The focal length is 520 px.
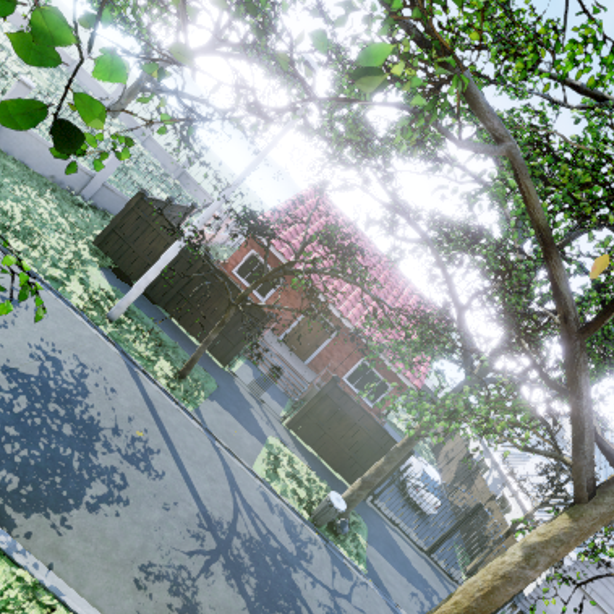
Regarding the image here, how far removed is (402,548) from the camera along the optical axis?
17836 millimetres

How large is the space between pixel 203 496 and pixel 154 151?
3533 centimetres

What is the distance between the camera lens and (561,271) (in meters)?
6.32

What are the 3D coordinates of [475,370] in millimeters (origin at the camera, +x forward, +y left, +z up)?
(15630, -5294, -2001)

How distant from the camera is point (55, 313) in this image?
44.9ft

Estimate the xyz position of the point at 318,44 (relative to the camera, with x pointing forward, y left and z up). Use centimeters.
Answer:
(162, -4, 79)

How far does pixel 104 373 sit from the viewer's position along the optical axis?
13.1 metres

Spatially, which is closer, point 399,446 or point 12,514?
point 12,514

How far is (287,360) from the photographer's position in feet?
73.0

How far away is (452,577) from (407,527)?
2.42 meters

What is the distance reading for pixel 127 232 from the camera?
730 inches

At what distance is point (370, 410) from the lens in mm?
23935

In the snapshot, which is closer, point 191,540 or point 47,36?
point 47,36

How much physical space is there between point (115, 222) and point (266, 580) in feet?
41.6

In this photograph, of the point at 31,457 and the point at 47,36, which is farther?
the point at 31,457

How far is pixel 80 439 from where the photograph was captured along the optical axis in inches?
416

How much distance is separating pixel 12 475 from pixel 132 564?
2440mm

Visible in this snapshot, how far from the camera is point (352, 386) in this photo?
2390 centimetres

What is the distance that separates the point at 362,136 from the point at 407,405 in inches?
335

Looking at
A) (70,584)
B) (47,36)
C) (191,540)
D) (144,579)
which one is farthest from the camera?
(191,540)

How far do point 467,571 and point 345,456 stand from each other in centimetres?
649

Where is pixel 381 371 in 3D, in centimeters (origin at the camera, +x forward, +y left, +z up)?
(2369, -354, -306)

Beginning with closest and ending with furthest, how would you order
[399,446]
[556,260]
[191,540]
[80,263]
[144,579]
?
[556,260] < [144,579] < [191,540] < [399,446] < [80,263]
